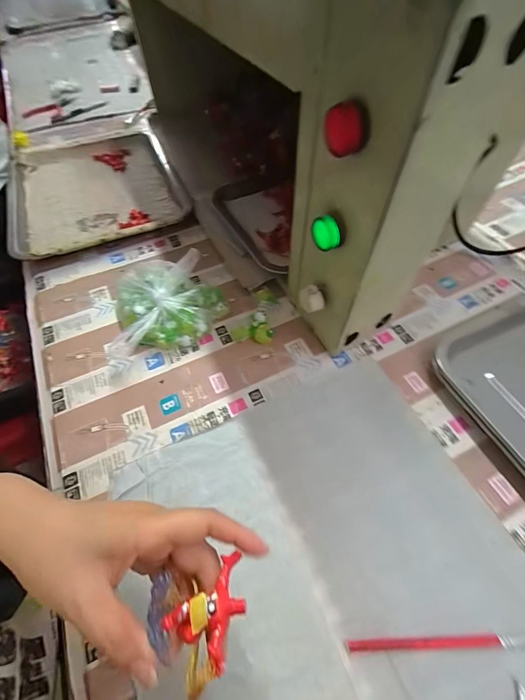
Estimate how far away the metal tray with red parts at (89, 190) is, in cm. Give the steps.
Endpoints: (7, 232), (187, 190)
Real size ≈ 31.9 cm
Size in the image = sqrt((187 - 7)^2 + (232 - 190)^2) = 185 px
Focal length ≈ 320 px
Distance from the camera = focal length * real size / size in the image = 320 * 31.9 / 185 = 55.2 cm
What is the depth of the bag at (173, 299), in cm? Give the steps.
Endpoints: (109, 346), (226, 310)
Real size ≈ 15.0 cm
Size in the image = sqrt((226 - 109)^2 + (346 - 310)^2) = 122 px
Distance from the camera = focal length * real size / size in the image = 320 * 15.0 / 122 = 39.3 cm
